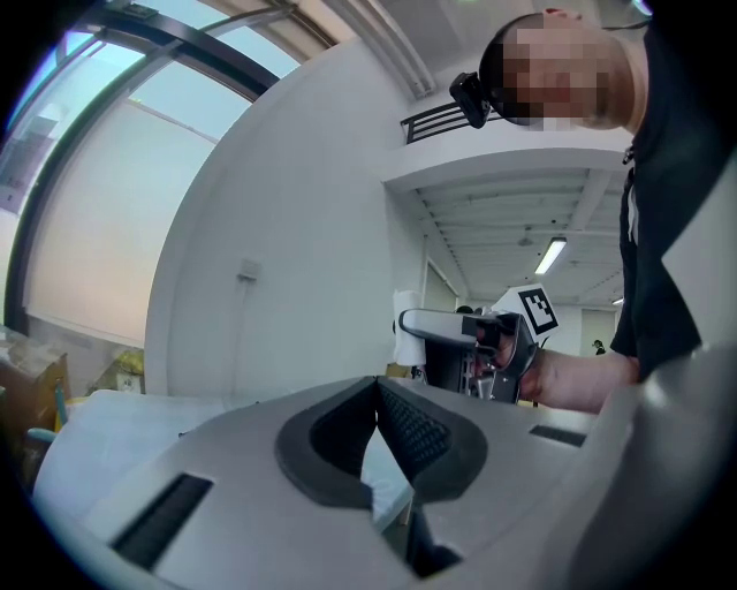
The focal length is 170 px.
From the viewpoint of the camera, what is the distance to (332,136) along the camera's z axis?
0.993m

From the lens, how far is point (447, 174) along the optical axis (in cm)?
129.1

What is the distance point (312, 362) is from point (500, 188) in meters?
2.414

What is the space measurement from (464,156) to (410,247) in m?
1.126

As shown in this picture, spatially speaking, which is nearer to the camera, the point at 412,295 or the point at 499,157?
the point at 412,295

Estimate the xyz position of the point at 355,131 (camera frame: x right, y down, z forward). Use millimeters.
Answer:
(-135, -1378, 1175)

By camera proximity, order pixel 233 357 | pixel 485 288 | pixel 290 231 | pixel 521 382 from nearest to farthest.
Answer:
1. pixel 521 382
2. pixel 233 357
3. pixel 290 231
4. pixel 485 288

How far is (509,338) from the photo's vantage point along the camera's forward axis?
6.30 inches

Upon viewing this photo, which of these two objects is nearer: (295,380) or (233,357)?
(233,357)

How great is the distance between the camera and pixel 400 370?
5.675 feet

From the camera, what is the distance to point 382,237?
1.544m

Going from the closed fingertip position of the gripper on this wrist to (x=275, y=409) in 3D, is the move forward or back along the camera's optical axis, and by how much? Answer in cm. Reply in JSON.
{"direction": "back", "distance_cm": 4.6}

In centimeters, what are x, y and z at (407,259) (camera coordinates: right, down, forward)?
(41.4, -37.6, 195.1)

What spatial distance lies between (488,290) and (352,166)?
4841 millimetres

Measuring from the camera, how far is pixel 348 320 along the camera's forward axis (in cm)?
123.0

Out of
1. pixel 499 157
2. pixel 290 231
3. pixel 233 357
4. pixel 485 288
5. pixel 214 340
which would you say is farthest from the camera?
pixel 485 288

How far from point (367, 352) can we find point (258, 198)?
130.7 cm

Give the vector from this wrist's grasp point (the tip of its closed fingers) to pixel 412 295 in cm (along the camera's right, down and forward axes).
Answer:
(4.0, -5.0, 8.6)

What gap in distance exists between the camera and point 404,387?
0.298ft

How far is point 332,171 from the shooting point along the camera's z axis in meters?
1.031

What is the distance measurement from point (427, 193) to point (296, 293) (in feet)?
6.237

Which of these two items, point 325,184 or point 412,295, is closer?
point 412,295

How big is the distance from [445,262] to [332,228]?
2615 millimetres

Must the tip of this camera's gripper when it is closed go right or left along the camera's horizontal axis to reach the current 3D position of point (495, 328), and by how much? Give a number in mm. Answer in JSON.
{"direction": "right", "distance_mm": 128}

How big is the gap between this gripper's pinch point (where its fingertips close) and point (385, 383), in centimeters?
1.2

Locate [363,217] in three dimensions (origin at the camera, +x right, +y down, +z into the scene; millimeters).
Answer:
(-61, -600, 1318)

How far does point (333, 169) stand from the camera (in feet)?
3.410
